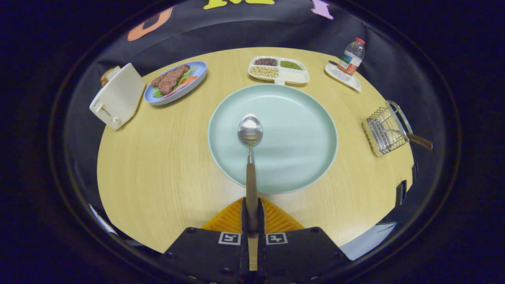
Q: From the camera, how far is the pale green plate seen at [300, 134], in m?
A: approximately 0.210 m
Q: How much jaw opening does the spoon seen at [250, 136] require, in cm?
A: approximately 4.4 cm
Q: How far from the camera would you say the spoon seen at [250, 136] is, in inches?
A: approximately 7.7 in
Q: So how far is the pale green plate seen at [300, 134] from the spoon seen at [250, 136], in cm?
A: approximately 8.6 cm
